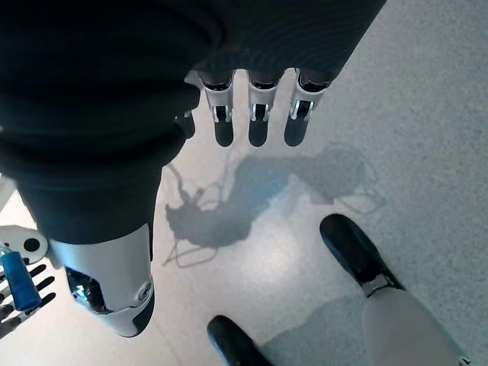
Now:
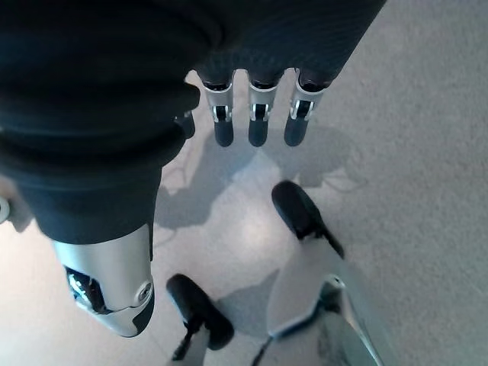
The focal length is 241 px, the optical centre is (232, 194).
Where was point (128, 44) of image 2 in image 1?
on the gripper
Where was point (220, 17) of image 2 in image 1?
on the gripper
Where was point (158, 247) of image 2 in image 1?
[197, 285]
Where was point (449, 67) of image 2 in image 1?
out of view
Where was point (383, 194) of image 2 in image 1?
[449, 227]
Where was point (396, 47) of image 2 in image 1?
[447, 73]
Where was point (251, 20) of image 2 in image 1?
on the gripper
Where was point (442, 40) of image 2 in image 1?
out of view
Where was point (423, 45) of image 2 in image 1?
[475, 70]
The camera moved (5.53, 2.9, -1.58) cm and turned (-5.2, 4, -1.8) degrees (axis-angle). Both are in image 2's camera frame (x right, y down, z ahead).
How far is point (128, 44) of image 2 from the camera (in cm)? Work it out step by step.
In image 1: it moves with the camera, so can't triangulate
Estimated depth: about 5.2 cm
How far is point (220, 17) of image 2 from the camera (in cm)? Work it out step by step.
In image 1: it moves with the camera, so can't triangulate
Estimated depth: about 6.3 cm
